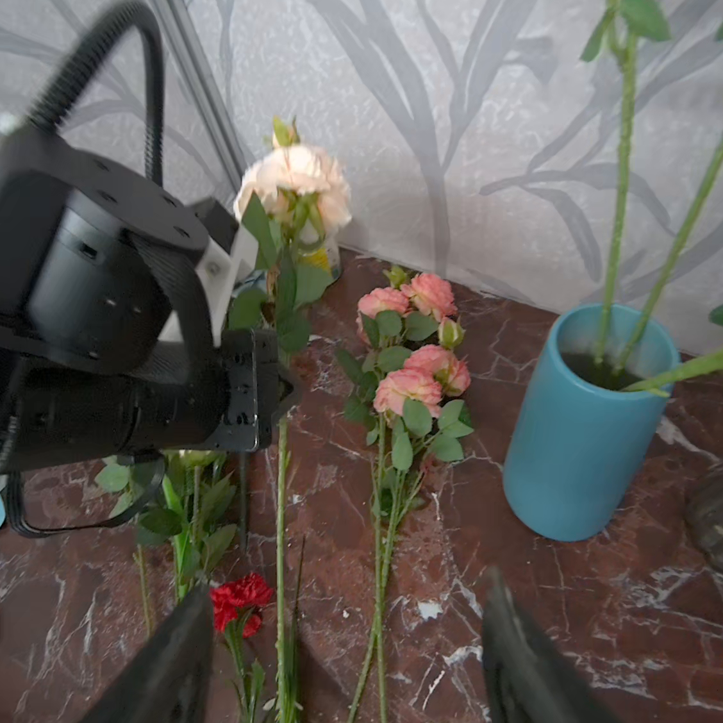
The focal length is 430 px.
(1) Is the end effector positioned to the left of the blue vase? (Y/N)
Solution: Y.
(2) From the camera's view, to reach the blue vase, which way must the pink flower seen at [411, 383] travel horizontally?
Solution: Right.
(3) Depth from the camera, the pink flower as reference: is the blue vase farther or closer?
Solution: Closer.
